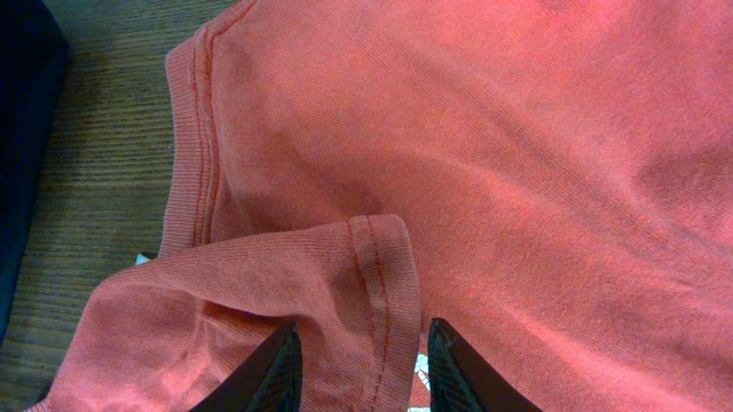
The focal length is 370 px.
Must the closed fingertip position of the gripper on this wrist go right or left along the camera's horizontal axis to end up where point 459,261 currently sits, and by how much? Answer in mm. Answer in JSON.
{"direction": "right", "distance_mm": 29}

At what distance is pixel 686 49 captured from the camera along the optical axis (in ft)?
0.337

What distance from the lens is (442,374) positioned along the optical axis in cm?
7.9

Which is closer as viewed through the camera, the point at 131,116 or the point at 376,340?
the point at 376,340

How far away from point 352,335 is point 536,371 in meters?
0.054

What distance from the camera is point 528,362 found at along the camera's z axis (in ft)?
0.350

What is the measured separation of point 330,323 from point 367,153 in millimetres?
53

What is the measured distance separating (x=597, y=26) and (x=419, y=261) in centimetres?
8.7

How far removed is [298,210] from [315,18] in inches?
2.51

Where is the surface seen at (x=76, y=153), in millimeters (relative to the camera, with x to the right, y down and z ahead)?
(-127, -23, 161)

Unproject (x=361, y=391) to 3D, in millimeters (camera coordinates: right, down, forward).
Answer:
(-2, 53, 106)

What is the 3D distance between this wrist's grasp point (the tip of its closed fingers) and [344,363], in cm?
1.7

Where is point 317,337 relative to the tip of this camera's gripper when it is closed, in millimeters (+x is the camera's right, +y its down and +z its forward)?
(-13, 4, 12)

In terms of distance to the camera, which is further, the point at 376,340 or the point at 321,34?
the point at 321,34

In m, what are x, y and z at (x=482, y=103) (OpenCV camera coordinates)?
(0.034, -0.030, 0.108)

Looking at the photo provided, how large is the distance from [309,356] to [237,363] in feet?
0.085

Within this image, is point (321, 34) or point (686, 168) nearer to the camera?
point (686, 168)

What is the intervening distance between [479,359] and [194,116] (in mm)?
128

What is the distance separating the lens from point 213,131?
0.449ft

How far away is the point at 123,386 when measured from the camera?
0.394 ft

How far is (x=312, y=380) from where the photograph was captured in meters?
0.109

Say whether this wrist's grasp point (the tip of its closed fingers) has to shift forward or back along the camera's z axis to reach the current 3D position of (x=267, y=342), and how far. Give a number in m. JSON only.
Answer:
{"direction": "back", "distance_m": 0.017}

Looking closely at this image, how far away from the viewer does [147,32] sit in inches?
6.09

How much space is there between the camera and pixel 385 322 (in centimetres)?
10.1

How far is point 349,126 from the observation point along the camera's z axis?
0.122 metres
